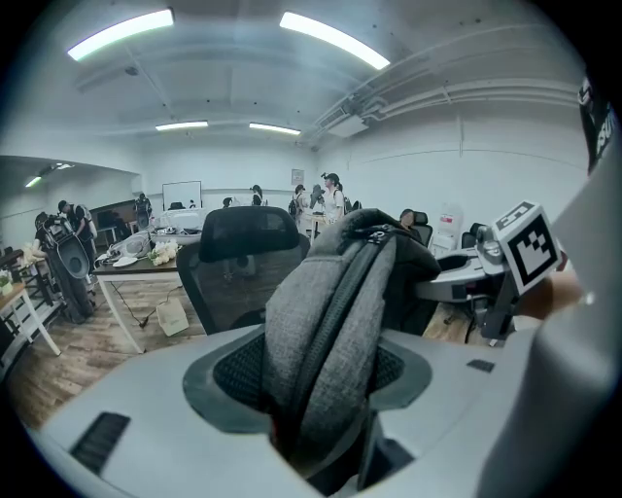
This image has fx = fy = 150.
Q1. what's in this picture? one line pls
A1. A wide fisheye view of a busy workroom, with a grey fabric bag up close in front of the camera and people, desks and office chairs behind it.

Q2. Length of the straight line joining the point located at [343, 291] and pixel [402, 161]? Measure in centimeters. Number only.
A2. 321

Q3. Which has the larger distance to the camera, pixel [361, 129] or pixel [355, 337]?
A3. pixel [361, 129]

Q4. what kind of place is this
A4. It's an indoor workroom or lab with a wood-look floor and white walls.

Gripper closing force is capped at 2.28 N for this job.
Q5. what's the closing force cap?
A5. 2.28 N

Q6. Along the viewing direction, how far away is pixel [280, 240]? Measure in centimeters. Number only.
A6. 57

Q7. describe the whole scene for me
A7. A grey fabric bag fills the middle of the view, between the pale parts of the device the camera is on, with a black-and-white square marker block on the right. Behind it are a black mesh office chair and a desk with white flowers and other items. Several people are further back in a white-walled room lit by long ceiling lights.

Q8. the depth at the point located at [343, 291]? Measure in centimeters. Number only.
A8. 9

